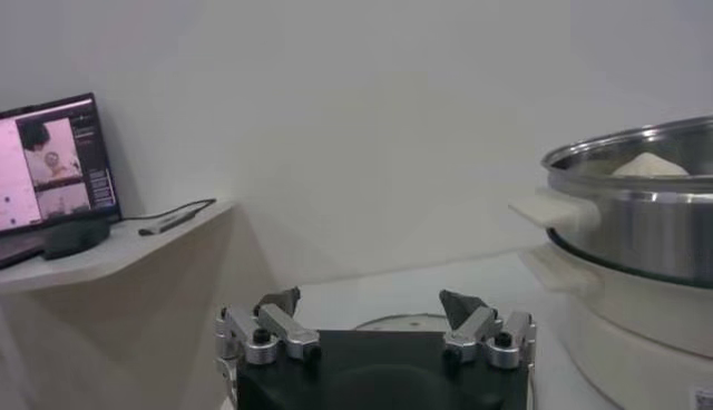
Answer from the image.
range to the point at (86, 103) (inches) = 28.6
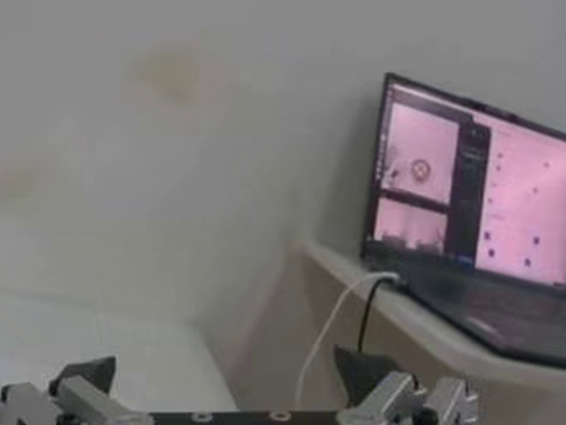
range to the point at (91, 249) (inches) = 27.1
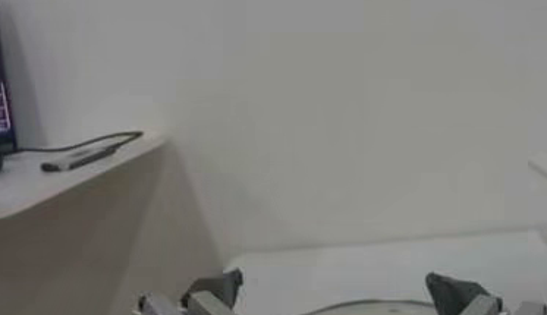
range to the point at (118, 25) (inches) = 29.4
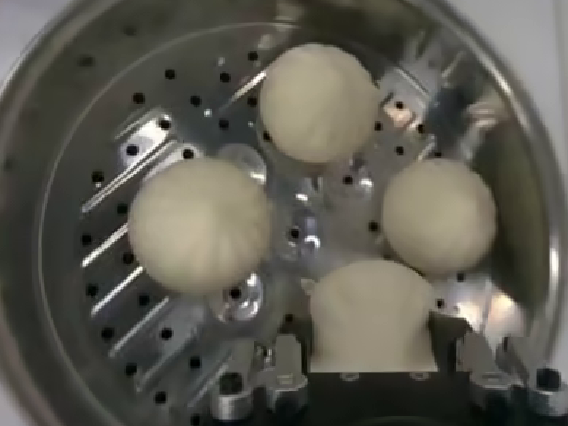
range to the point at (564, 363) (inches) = 18.1
